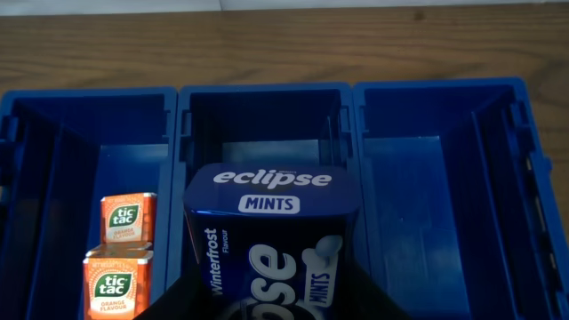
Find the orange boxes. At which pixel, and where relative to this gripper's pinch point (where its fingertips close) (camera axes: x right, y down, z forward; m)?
(125, 236), offset (-0.110, 0.021, 0.103)

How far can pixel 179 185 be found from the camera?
15.1 cm

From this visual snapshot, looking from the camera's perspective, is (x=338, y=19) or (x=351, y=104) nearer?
(x=351, y=104)

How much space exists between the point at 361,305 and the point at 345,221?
0.064ft

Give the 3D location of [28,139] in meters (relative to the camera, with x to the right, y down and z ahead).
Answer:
(-0.148, -0.014, 0.168)

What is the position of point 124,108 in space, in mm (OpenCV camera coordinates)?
(-98, -34, 179)

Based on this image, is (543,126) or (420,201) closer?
(420,201)

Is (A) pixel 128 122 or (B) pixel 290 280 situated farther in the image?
(A) pixel 128 122

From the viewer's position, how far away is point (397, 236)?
22.2cm

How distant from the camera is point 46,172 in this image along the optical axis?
0.181 metres

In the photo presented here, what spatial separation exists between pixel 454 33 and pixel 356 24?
93mm

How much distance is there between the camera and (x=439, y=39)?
0.271m

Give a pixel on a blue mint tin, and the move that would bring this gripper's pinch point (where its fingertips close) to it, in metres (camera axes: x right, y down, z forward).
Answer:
(271,240), offset (-0.003, -0.015, -0.041)

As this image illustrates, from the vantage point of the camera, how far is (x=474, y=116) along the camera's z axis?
7.78 inches

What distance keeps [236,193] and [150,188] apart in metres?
0.192

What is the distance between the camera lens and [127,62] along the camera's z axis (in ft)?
0.861

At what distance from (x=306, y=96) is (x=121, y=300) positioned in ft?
0.530

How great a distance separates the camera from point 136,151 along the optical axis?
0.774 feet

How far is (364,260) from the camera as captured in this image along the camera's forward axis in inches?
5.59
